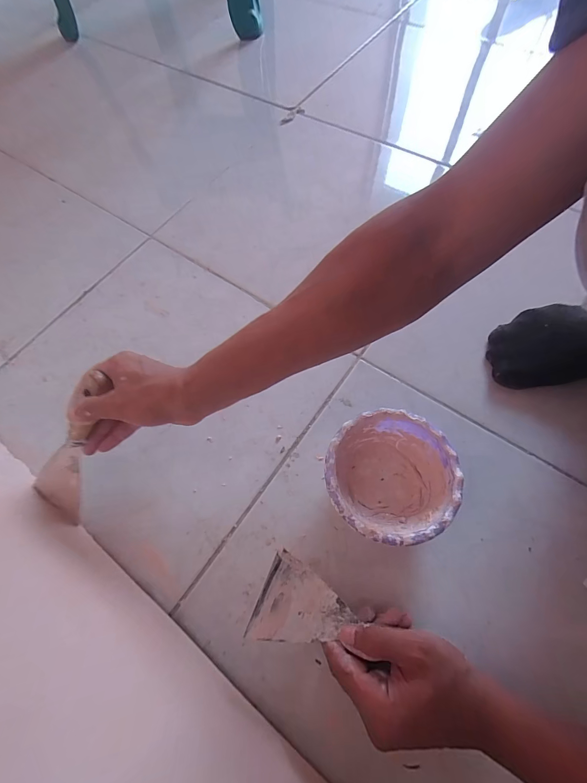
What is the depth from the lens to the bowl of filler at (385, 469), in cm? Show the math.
Edge pixels: (324, 478), (463, 478)
True size across the view ≈ 14.7 cm
Size in pixels = 463 - 324 = 139 px
Focal length ≈ 330 px
Depth = focal length * true size / size in pixels = 330 * 14.7 / 139 = 34.9 cm
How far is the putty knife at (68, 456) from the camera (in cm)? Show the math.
Edge pixels: (98, 370), (63, 516)
True size across the view ≈ 15.6 cm
Size in pixels = sqrt((98 - 63)^2 + (516 - 370)^2) = 150 px
Depth = focal length * true size / size in pixels = 330 * 15.6 / 150 = 34.3 cm
